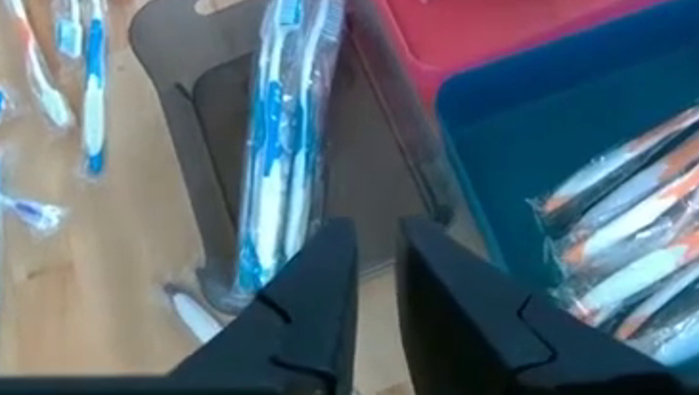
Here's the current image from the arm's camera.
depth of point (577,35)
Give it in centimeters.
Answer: around 34.6 centimeters
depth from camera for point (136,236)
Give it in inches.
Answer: around 16.0 inches
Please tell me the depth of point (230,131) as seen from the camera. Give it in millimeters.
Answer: around 418 millimeters
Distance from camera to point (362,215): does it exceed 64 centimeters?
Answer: nope
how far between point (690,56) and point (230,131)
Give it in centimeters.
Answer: around 29.8 centimeters
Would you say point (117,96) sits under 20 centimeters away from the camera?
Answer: nope
